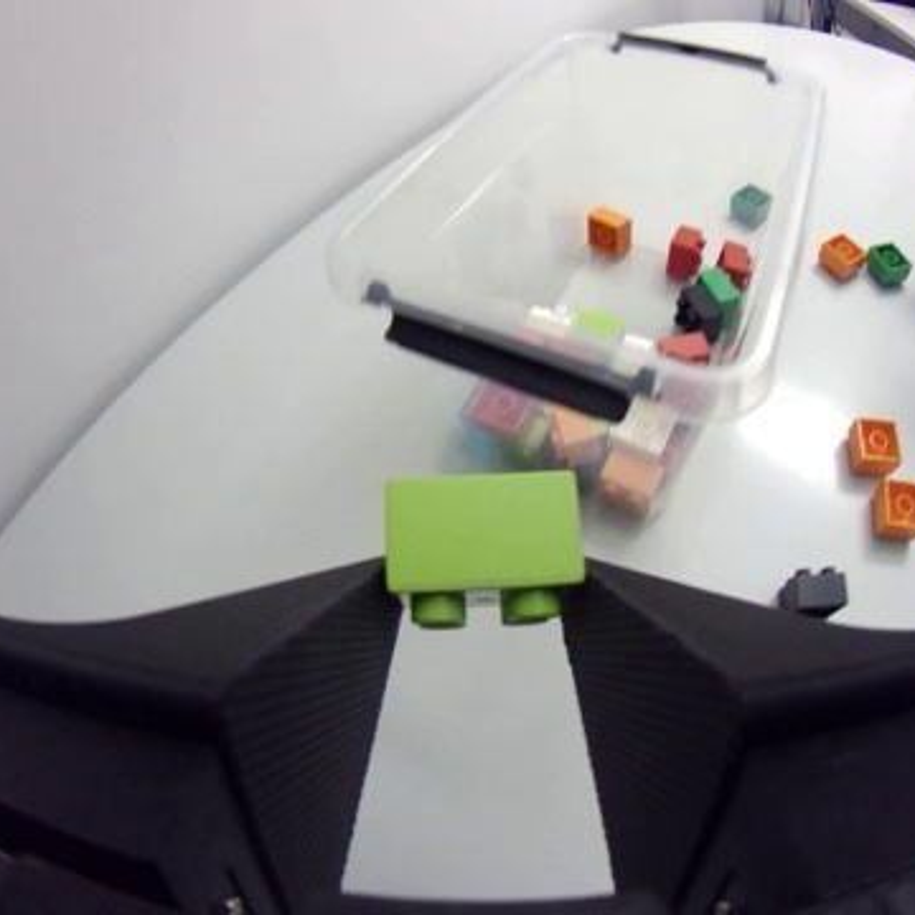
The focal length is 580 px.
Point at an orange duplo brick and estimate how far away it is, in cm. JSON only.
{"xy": [873, 435], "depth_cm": 31.1}
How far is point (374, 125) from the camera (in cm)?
57.0
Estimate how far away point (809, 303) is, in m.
0.399
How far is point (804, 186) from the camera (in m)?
0.218
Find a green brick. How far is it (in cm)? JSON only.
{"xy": [484, 532], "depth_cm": 10.1}
